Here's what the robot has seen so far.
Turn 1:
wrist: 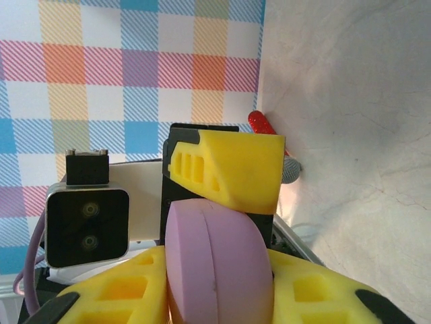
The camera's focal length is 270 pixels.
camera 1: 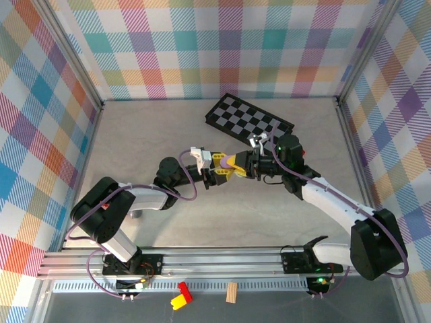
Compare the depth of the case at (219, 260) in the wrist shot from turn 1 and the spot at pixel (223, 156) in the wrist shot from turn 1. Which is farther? spot at pixel (223, 156) in the wrist shot from turn 1
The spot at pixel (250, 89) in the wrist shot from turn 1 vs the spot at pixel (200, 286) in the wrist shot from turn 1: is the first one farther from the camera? Yep.
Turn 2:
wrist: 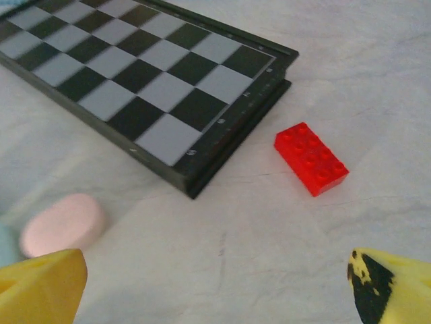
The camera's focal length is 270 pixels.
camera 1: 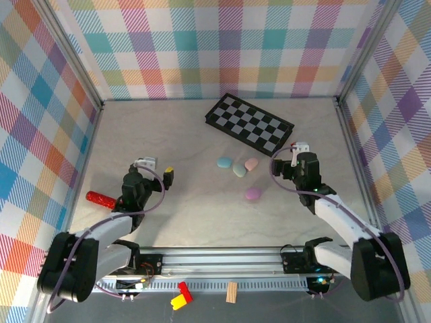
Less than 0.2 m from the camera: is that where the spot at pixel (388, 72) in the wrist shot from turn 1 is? Nope.
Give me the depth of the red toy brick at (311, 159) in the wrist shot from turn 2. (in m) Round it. 0.23
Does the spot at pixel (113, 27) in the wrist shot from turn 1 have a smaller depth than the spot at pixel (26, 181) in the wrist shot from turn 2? Nope.
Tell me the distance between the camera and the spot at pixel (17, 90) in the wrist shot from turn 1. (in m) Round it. 0.62
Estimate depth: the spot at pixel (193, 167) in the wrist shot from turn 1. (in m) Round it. 0.11
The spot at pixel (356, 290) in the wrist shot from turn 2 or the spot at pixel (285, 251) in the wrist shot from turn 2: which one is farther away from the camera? spot at pixel (285, 251) in the wrist shot from turn 2
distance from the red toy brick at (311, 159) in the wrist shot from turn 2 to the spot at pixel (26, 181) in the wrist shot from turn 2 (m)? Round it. 0.27
